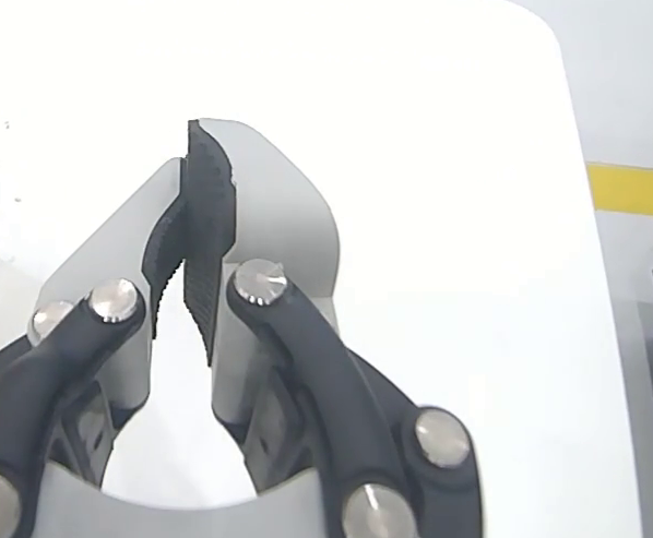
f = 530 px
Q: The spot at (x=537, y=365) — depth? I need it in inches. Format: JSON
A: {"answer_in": 10.8}
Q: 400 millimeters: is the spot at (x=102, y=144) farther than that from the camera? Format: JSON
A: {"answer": false}
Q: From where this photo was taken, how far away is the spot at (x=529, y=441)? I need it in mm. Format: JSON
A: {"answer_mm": 262}
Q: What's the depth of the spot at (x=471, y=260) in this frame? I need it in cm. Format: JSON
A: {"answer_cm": 29.4}
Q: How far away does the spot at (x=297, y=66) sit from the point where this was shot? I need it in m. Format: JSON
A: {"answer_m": 0.341}
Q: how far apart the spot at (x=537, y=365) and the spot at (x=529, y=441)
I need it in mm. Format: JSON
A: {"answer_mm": 34}
